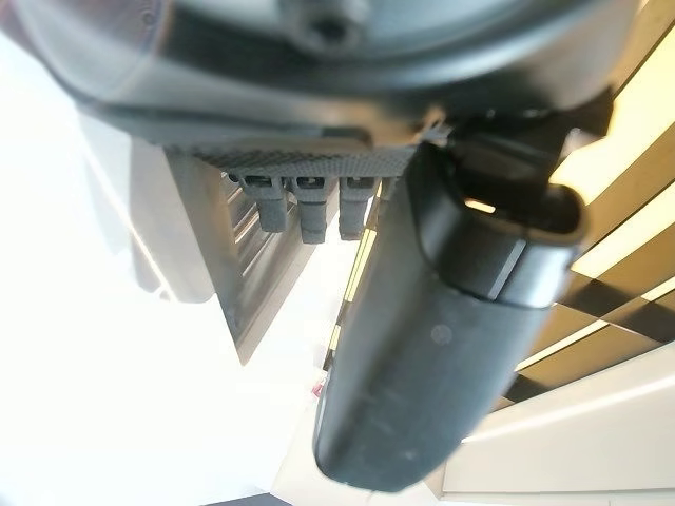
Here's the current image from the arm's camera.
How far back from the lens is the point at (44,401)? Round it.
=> It's 0.11 m away.
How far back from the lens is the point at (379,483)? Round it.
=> It's 0.08 m away.
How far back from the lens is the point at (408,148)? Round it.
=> It's 0.07 m away.
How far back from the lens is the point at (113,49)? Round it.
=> It's 0.05 m away.
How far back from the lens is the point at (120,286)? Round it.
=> It's 0.11 m away.
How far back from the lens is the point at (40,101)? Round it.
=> It's 0.07 m away.
